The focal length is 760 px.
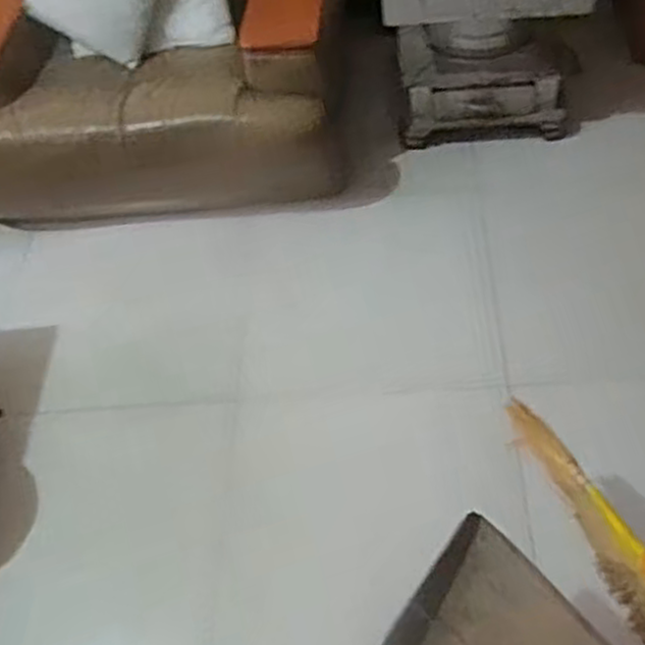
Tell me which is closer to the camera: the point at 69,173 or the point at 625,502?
the point at 625,502

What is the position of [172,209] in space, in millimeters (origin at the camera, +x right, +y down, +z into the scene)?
(-378, -292, 1968)

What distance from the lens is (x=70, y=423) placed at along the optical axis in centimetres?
177.9

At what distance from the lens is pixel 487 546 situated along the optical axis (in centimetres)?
114.3

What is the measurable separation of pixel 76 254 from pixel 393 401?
2.691ft

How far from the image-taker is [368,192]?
248.9 cm

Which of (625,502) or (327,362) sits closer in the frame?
(625,502)

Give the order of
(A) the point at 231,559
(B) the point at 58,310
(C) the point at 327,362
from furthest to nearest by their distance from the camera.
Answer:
(B) the point at 58,310, (C) the point at 327,362, (A) the point at 231,559

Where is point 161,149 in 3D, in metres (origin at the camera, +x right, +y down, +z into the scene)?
(-0.375, -0.409, 1.799)

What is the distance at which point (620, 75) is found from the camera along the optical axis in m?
2.220

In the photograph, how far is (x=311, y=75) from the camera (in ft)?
5.685

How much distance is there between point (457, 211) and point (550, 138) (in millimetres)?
479

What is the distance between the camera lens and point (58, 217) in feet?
6.555

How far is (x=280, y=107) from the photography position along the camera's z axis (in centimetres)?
175.7

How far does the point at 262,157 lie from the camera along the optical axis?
1.846 meters

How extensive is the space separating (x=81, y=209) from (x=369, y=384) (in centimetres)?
88.9

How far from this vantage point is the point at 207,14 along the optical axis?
1836 mm

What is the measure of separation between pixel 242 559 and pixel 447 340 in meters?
0.670

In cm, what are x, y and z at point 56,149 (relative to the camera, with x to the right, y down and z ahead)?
(-61.9, -41.0, 182.0)

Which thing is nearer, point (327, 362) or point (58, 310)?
point (327, 362)

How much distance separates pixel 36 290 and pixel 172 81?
0.587 m

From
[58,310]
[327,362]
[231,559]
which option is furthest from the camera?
[58,310]

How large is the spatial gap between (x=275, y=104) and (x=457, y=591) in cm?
113.5
